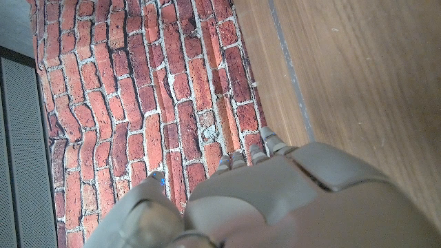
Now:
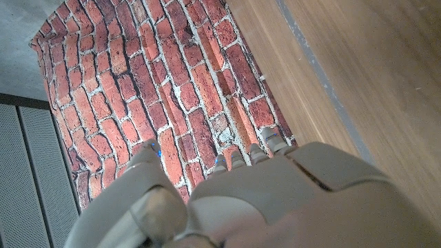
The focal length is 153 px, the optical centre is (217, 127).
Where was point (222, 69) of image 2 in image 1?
[218, 68]
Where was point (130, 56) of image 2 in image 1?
[129, 33]
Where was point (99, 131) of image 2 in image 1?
[85, 101]
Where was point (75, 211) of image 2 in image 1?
[46, 179]
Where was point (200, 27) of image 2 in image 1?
[205, 21]
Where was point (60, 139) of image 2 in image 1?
[41, 101]
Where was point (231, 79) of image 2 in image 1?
[225, 79]
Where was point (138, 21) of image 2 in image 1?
[144, 0]
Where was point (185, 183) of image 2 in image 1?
[163, 170]
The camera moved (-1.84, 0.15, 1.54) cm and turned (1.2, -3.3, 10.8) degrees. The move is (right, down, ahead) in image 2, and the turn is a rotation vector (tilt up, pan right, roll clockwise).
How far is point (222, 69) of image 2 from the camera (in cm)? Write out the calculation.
Match in image 1: (218, 68)
Lens distortion: small, but non-square pixels can throw off triangulation
Estimated depth ~ 54.2 cm
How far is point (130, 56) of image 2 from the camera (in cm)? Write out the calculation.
Match in image 1: (129, 33)
Lens distortion: small, but non-square pixels can throw off triangulation
Estimated depth ~ 60.8 cm
